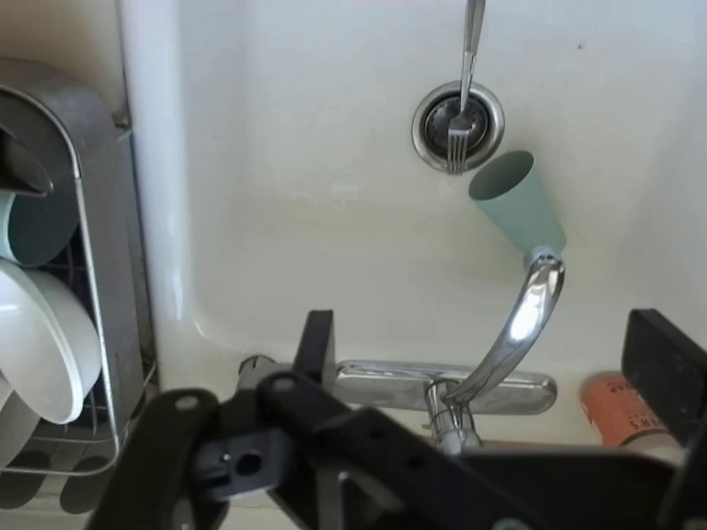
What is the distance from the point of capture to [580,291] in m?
0.74

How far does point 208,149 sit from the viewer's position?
54.2 cm

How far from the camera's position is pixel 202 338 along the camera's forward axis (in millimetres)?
574

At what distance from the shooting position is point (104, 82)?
0.45m

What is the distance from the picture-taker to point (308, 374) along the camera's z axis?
0.408 feet

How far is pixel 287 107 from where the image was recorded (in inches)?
25.15

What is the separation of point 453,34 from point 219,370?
0.45m

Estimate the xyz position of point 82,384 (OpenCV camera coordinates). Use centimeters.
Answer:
(-19.2, 8.5, 39.2)

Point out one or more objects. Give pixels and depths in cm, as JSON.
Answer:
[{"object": "fork", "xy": [468, 80], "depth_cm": 62.3}, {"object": "teal cup", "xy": [519, 207], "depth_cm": 62.7}]

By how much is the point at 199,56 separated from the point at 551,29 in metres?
0.38

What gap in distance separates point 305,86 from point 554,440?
0.51 meters

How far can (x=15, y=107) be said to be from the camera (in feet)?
1.10

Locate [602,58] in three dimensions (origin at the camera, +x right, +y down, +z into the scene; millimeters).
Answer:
(284, -236, 606)

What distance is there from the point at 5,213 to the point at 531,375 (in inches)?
19.93

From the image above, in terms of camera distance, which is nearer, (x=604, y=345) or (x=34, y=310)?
(x=34, y=310)

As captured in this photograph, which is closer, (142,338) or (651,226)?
(142,338)

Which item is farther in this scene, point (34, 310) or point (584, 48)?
point (584, 48)

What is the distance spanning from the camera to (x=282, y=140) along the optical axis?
65.9 centimetres
